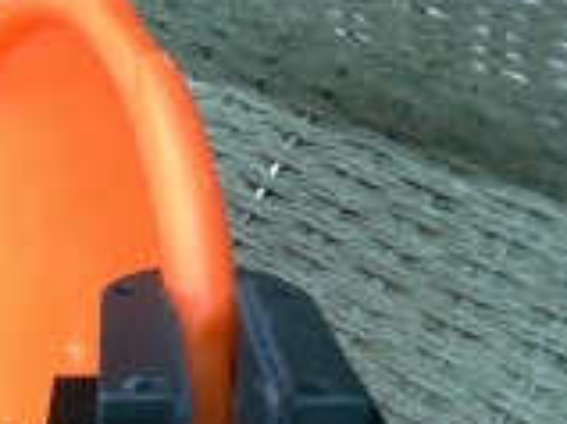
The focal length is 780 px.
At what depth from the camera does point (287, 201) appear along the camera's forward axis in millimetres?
271

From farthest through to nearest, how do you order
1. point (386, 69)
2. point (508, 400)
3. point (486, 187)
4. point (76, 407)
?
point (386, 69) > point (486, 187) > point (508, 400) > point (76, 407)

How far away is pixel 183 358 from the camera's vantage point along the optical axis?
8.1 cm

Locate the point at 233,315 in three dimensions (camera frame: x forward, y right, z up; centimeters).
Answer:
(9.3, -0.6, -1.2)

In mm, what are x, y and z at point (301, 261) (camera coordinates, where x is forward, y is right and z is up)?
(262, 5, -17)

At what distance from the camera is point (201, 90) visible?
0.968ft

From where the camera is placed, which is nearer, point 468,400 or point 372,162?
point 468,400

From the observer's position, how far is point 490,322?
243mm

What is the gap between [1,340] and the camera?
0.617 ft

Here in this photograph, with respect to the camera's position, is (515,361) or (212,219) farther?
(515,361)

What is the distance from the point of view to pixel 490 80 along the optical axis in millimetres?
267

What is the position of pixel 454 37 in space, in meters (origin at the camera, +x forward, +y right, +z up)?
(0.255, 0.050, 0.052)

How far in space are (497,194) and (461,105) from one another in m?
0.033

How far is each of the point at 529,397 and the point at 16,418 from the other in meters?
0.143

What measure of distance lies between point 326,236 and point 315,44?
2.90 inches

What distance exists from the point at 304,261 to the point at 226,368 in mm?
171

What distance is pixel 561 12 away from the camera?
0.224 meters

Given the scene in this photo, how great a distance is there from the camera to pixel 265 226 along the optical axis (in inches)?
10.58

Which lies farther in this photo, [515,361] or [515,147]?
[515,147]

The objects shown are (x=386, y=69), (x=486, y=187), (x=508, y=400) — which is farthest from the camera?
(x=386, y=69)

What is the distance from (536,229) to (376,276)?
4.8cm

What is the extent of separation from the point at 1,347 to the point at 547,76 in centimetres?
17.5

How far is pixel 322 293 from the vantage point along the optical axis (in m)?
0.256
